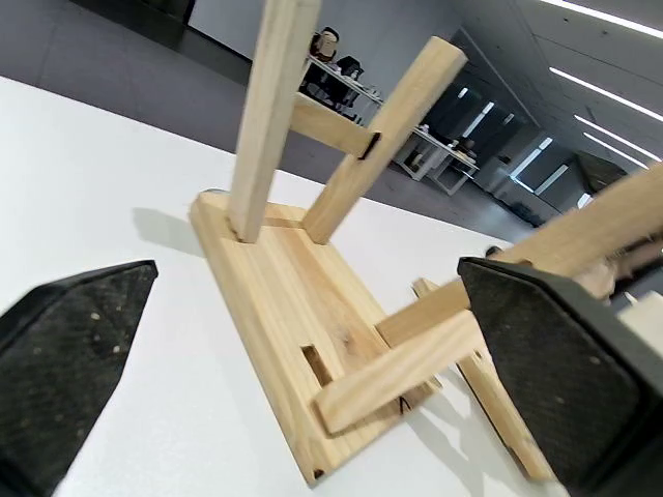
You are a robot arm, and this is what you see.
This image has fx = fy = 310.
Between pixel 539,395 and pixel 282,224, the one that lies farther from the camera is pixel 282,224.
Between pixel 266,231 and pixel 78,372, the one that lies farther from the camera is pixel 266,231.
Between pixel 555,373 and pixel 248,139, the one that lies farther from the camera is pixel 248,139.
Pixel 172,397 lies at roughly 166mm from the camera.
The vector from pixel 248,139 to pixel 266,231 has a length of 98mm.
